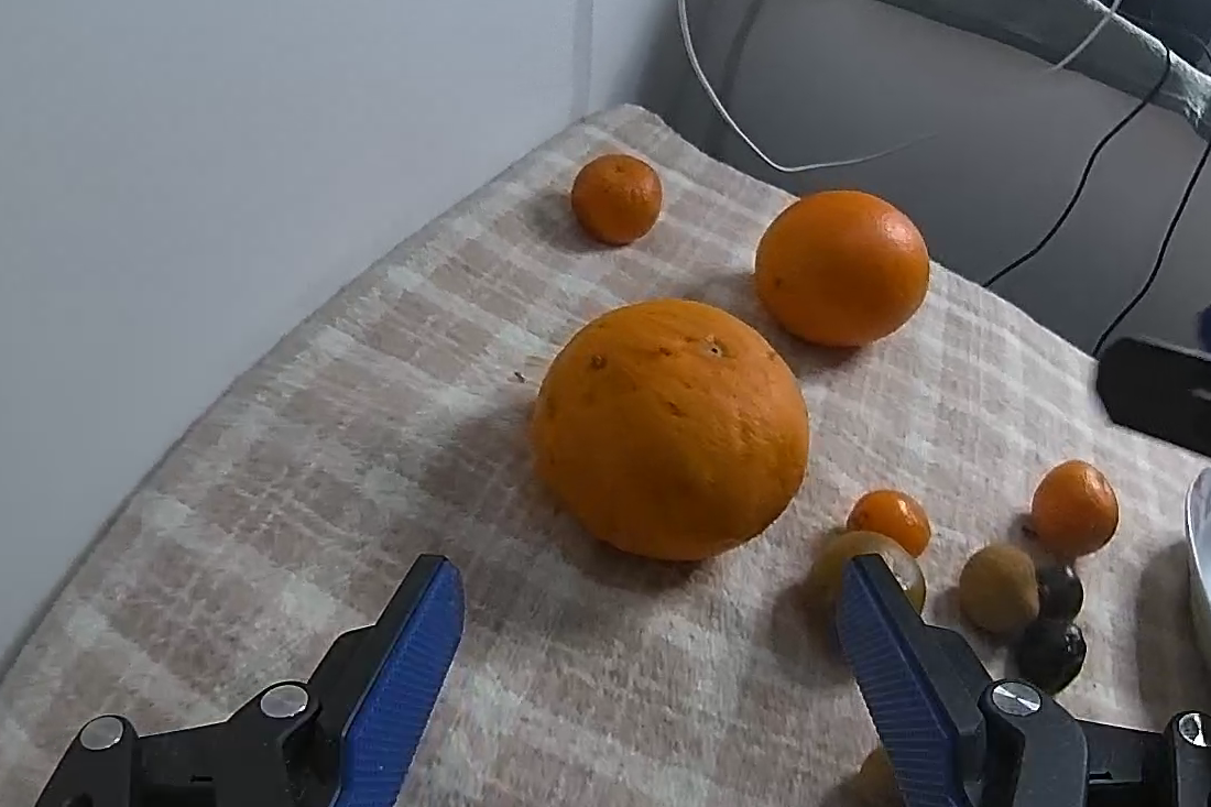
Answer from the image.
**In the image, is the checked cloth at <643, 770> down or up with respect to the big orange at <671, 428>?**
Down.

**Would the big orange at <671, 428> be too wide to fit between fingers spread 10 centimetres apart? True or false?**
False.

